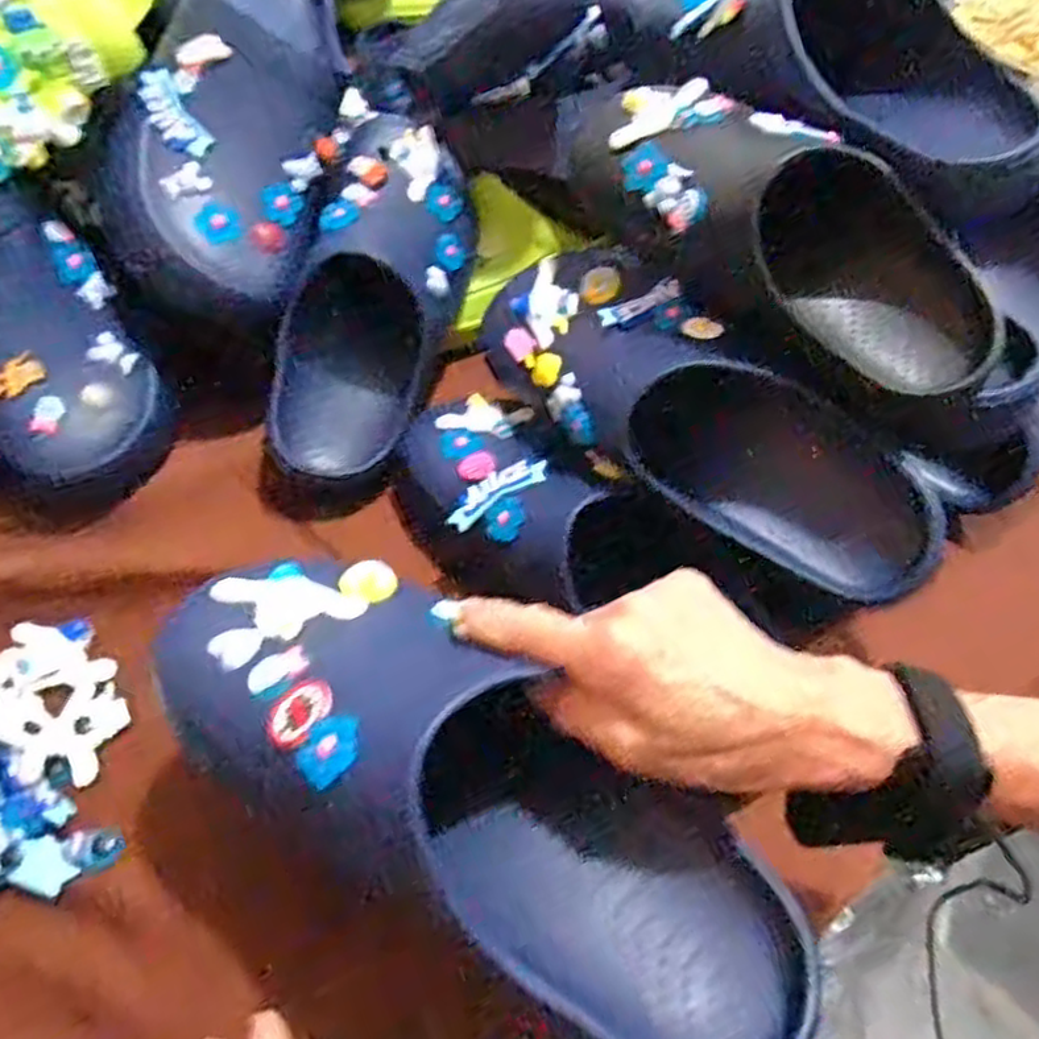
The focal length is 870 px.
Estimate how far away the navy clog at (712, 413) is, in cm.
49.0
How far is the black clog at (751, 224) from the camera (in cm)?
46.6
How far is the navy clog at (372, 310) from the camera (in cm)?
59.0
